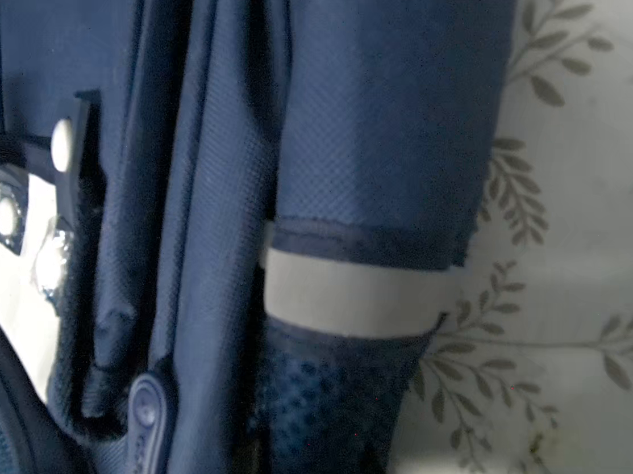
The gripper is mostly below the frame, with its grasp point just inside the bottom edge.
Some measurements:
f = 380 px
1. In gripper-forward terms, how far away is the bag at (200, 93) from the tips? Roughly is fine. Tell me briefly.
Still 4 centimeters.
2. Self-check: in my camera frame, up or down to aim at the bag? Answer in a sentence.
The gripper should go up.
